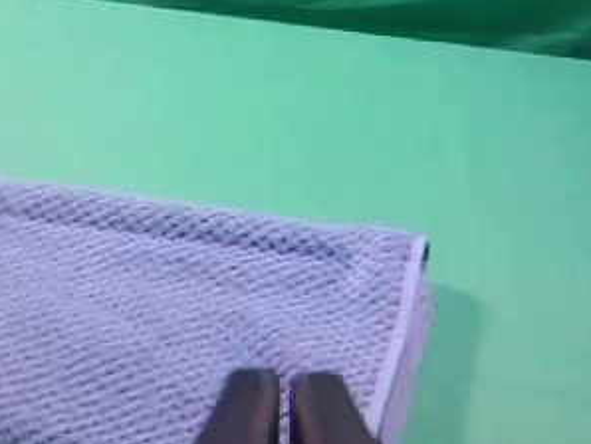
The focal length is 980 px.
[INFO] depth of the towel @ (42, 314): 552 mm
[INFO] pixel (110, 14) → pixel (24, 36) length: 78 mm
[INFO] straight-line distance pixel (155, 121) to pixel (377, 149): 171 mm
